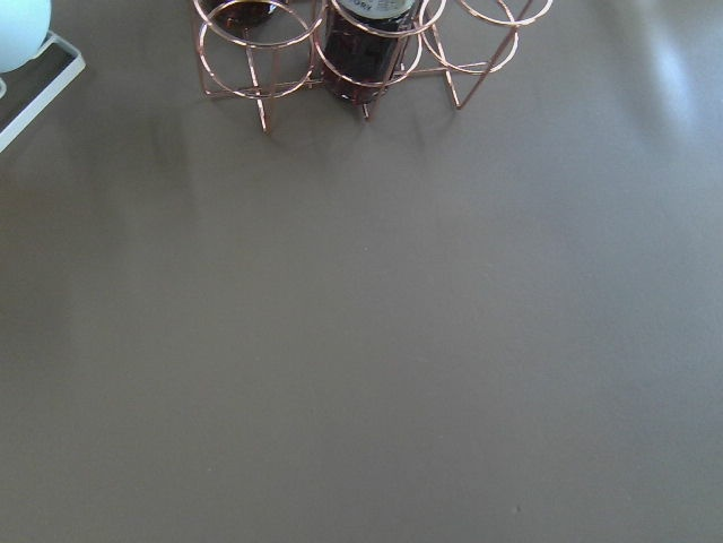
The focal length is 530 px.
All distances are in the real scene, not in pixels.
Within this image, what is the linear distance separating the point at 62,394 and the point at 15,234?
0.12m

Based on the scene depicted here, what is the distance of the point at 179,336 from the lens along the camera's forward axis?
0.39 metres

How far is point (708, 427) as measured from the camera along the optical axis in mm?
464

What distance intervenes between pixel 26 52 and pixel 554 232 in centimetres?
42.5

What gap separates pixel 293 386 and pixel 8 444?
0.20 metres

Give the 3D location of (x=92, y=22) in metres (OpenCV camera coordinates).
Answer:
(-0.226, -0.211, 0.437)

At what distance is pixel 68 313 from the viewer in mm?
381

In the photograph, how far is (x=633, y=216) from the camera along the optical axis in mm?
500

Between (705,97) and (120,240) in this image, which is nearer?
(120,240)

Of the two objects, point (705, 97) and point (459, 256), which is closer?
point (459, 256)

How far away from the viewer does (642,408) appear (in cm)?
45.5

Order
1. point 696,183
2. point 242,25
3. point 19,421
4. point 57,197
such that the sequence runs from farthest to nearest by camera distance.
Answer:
point 696,183 > point 242,25 > point 57,197 > point 19,421

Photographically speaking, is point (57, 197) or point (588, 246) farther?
point (588, 246)

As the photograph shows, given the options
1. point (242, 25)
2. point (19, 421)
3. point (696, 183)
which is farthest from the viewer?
point (696, 183)

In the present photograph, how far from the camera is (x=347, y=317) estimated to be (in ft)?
1.38

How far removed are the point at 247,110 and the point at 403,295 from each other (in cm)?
20.5

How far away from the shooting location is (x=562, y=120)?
20.09 inches

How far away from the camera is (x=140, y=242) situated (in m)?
0.40

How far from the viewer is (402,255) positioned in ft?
1.46

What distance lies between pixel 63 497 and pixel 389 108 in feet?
1.30

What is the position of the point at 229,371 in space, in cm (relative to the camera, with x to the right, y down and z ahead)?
(-9.9, 7.3, 39.4)

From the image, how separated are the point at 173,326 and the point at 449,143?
0.934 ft

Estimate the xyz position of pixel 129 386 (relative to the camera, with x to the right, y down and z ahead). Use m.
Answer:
(-0.167, 0.080, 0.377)
